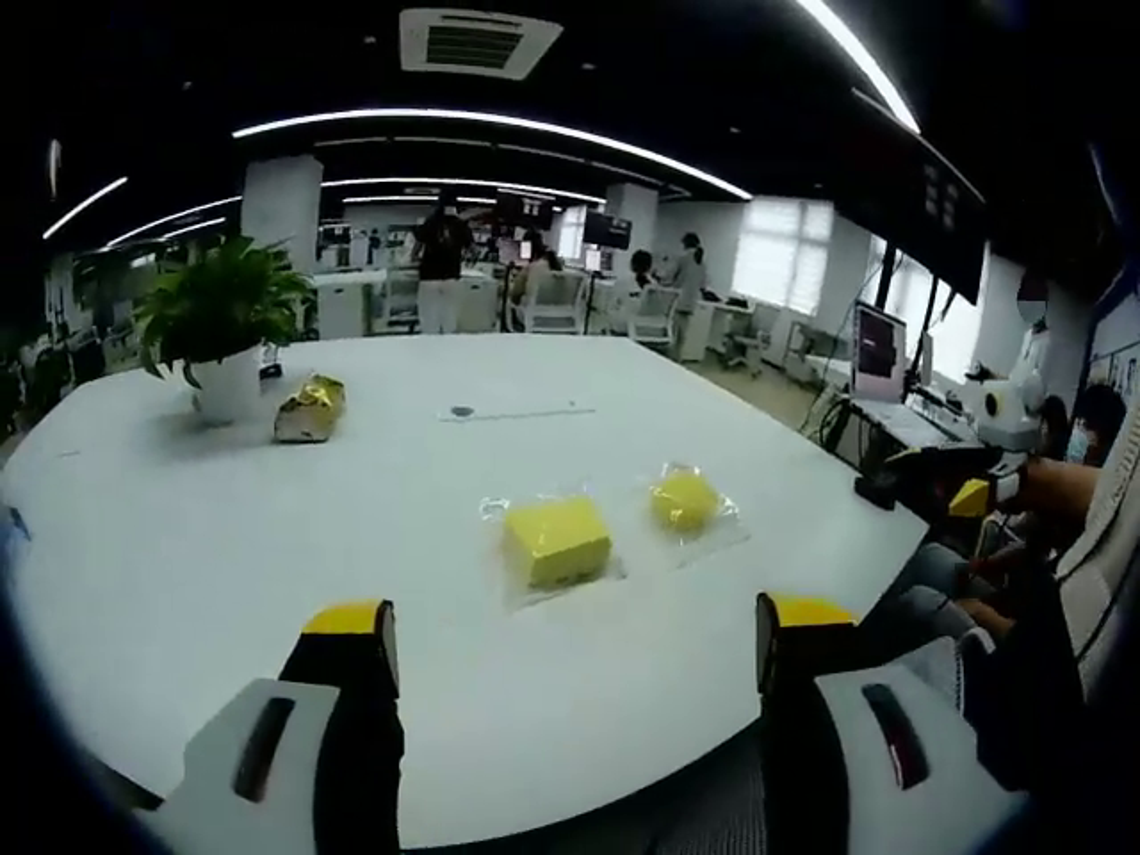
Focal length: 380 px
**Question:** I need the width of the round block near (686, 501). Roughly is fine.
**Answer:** 8 centimeters.

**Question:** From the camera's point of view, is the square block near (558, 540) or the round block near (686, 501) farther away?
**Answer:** The round block.

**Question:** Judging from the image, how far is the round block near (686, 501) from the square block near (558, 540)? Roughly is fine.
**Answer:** 17 centimeters.

